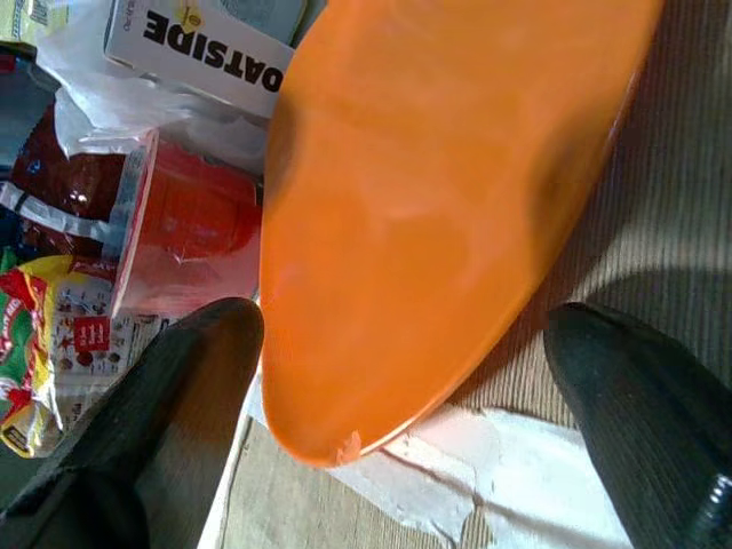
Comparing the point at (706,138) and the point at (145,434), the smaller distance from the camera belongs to the point at (145,434).
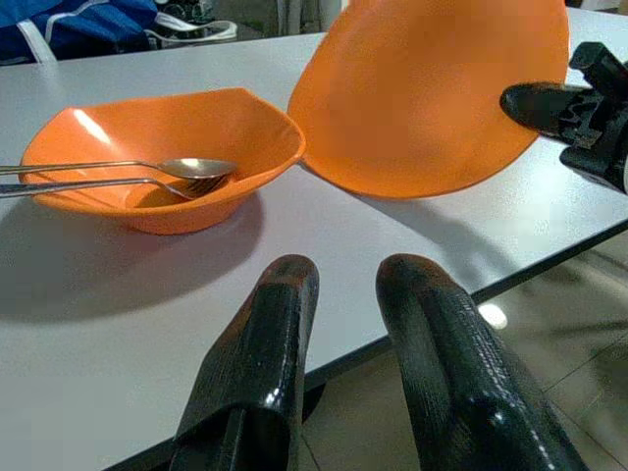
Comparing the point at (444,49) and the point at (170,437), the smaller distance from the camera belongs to the point at (170,437).
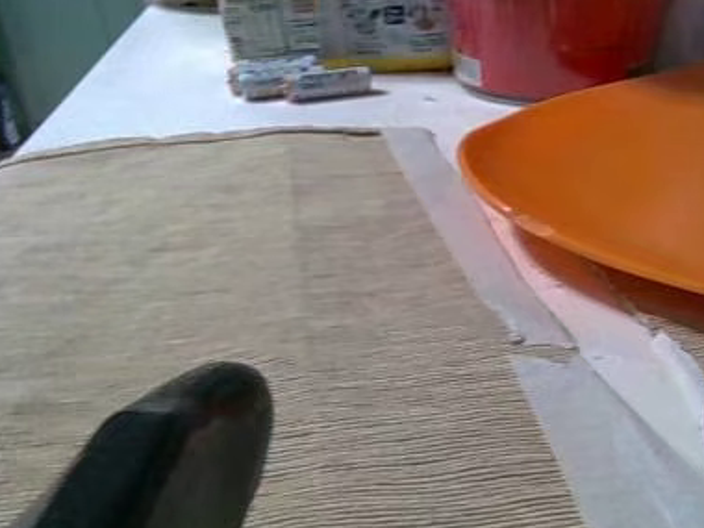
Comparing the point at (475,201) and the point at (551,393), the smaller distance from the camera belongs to the point at (551,393).
